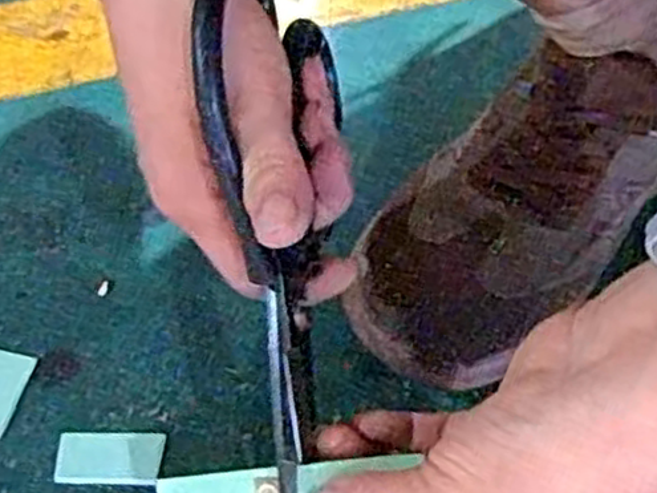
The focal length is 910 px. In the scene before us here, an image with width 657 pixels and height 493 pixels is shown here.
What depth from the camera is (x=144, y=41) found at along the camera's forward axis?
29.5 centimetres

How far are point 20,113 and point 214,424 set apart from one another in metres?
0.257

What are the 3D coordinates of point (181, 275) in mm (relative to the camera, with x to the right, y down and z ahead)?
(-72, 14, 442)

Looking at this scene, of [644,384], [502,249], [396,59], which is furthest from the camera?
[396,59]

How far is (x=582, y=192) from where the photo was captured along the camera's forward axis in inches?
15.31

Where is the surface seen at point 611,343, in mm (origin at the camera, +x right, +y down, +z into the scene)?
(72, 25, 232)

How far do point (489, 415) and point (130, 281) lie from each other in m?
0.246

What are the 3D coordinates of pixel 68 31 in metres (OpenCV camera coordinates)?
(-0.169, -0.139, 0.593)

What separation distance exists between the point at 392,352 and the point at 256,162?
0.428 feet

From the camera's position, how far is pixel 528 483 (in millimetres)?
228

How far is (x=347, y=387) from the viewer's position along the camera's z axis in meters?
0.372

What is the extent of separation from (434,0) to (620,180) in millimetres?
247

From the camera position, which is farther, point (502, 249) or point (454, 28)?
point (454, 28)

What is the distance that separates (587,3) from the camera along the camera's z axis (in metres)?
0.367

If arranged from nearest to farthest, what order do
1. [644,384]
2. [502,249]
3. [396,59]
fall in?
[644,384], [502,249], [396,59]

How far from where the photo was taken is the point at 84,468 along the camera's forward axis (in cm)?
37.2

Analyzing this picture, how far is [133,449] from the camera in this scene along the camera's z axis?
377 mm

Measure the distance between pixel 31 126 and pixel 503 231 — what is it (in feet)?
0.956

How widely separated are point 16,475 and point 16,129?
0.762ft

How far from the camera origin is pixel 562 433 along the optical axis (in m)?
0.225

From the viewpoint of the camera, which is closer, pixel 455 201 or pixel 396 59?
pixel 455 201

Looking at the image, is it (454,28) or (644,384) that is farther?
(454,28)

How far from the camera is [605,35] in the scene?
1.253 ft
